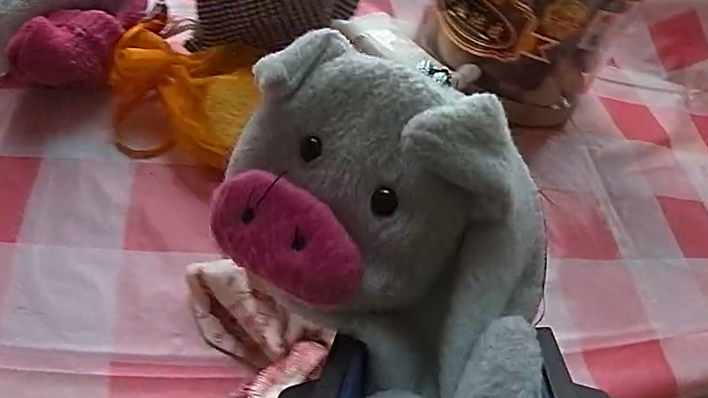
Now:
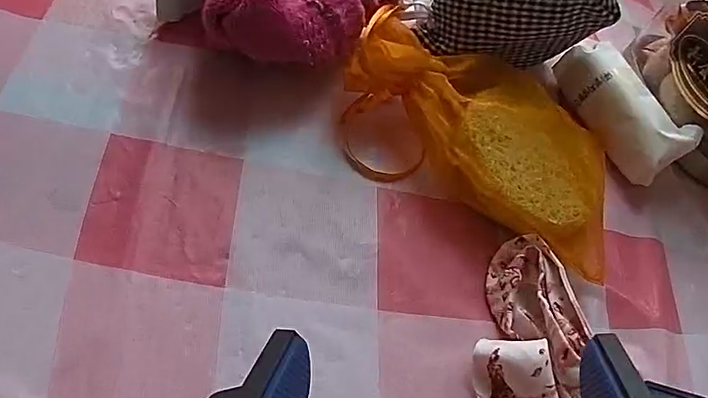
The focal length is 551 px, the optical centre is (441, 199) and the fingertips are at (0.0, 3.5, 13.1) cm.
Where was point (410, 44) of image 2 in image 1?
[157, 48]
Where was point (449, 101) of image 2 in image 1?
[186, 85]
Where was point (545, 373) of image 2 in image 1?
[238, 282]
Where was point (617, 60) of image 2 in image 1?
[380, 23]
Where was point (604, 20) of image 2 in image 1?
out of view
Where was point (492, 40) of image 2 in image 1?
[234, 30]
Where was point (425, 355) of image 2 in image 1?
[158, 282]
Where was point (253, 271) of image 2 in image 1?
[37, 231]
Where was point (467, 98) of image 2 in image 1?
[202, 79]
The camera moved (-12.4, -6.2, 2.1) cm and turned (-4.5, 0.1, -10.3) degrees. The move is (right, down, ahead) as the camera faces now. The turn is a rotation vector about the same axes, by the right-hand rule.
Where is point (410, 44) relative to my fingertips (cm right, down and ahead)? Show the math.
In image 1: (157, 48)
Lens distortion: too large to triangulate
Depth by eye ~ 23.7 cm
Right of the camera ~ -1.4 cm
Down from the camera ~ -6.9 cm
From the fingertips = (right, down, depth) - fingertips = (-1.4, -6.9, 23.7) - (0.0, 3.5, 13.1) = (-1.4, -10.4, 10.6) cm
Between the fingers? no
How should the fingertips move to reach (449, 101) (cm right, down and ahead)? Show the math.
In image 1: (186, 85)
Lens distortion: too large to triangulate
Depth by eye ~ 23.7 cm
Right of the camera = (x - centre x) * depth / focal length = (449 - 441) * 23.7 / 551 = 0.3 cm
Down from the camera = (y - centre y) * depth / focal length = (101 - 199) * 23.7 / 551 = -4.2 cm
From the fingertips = (right, down, depth) - fingertips = (0.3, -4.2, 23.7) - (0.0, 3.5, 13.1) = (0.3, -7.7, 10.6) cm
Between the fingers? no
